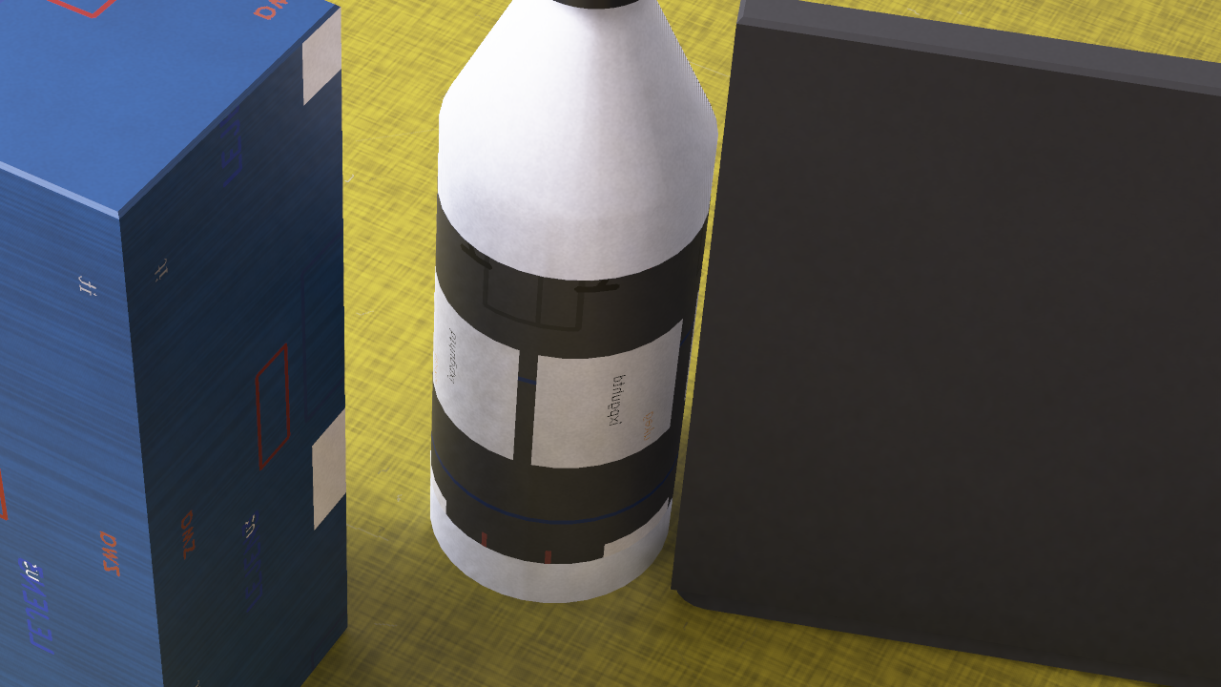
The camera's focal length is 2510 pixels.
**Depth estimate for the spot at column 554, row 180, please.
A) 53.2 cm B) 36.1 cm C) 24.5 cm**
A

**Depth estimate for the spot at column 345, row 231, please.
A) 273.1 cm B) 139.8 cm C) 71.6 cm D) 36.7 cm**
C

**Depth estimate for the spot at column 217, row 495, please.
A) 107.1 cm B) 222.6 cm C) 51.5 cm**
C

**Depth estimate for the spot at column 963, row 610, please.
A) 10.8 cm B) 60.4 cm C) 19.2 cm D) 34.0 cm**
B

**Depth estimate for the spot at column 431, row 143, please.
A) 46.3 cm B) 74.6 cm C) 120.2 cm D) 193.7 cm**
B

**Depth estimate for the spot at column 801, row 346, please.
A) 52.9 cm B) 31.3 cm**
A

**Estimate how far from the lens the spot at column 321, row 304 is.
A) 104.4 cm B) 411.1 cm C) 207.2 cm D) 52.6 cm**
D

